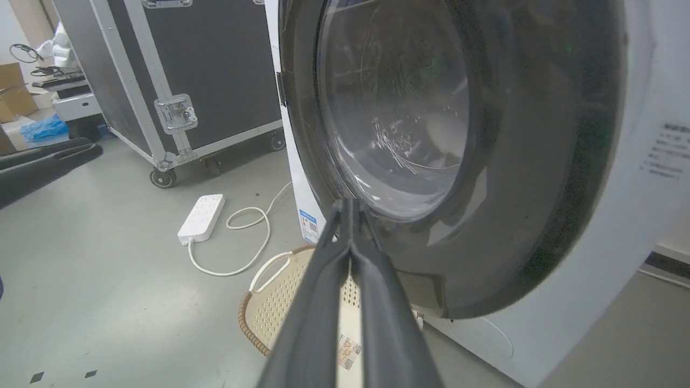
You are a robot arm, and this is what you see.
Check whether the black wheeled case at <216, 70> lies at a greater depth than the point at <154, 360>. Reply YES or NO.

YES

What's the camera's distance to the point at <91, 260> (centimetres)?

78.7 cm, roughly.

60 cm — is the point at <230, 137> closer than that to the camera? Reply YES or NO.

NO

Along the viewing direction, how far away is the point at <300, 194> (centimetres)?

Roughly 67.2 cm from the viewpoint.

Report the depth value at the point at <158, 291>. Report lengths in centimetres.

The depth is 68.4 cm.

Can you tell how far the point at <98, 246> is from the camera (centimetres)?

It's roughly 84.6 cm from the lens.

